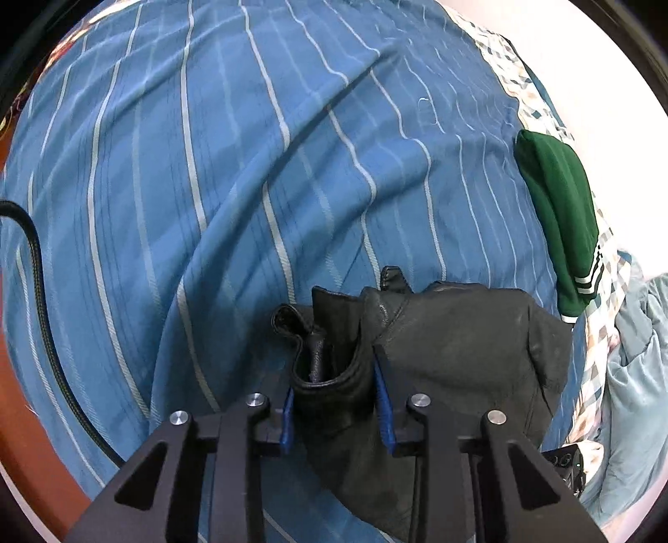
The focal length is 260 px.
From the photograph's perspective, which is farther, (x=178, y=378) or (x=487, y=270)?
(x=487, y=270)

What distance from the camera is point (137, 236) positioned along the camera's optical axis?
114 millimetres

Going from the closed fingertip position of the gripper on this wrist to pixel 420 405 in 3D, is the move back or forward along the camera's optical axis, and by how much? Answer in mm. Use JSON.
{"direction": "back", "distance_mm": 56}

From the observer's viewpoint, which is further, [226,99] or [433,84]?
[433,84]

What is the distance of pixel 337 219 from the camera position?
0.167m

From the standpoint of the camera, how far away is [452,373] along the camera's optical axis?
0.514ft

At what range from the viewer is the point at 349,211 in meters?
0.172

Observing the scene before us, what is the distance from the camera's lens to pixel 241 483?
0.141ft

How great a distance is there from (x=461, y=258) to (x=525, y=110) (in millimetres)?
541

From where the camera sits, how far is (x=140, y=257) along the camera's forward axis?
113 millimetres

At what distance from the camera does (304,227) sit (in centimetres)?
15.6

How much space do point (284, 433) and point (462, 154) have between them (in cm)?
29.9

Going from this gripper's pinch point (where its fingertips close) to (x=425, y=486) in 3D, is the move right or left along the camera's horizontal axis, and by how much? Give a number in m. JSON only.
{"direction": "right", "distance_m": 0.021}

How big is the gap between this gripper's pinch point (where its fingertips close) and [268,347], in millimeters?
43

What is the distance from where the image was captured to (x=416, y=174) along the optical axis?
0.665 ft

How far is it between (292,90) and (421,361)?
0.737 ft

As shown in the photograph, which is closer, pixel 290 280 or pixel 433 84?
pixel 290 280

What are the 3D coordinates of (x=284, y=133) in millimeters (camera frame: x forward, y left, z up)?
(155, 36, 99)

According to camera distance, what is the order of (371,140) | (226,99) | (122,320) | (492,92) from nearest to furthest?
(122,320), (226,99), (371,140), (492,92)

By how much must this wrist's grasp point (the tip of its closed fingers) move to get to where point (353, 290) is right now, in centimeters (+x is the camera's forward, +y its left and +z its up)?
(4.4, -1.1, 2.7)

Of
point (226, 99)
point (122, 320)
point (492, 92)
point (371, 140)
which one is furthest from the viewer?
point (492, 92)

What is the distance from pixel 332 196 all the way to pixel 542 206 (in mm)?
370

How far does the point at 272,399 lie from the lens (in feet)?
0.265

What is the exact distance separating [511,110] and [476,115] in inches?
8.81

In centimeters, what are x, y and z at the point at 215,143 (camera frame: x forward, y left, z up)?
(13.8, 7.9, 8.7)

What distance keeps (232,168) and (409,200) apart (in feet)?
0.457

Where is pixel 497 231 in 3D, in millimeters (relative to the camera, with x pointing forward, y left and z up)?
(254, -185, 54)
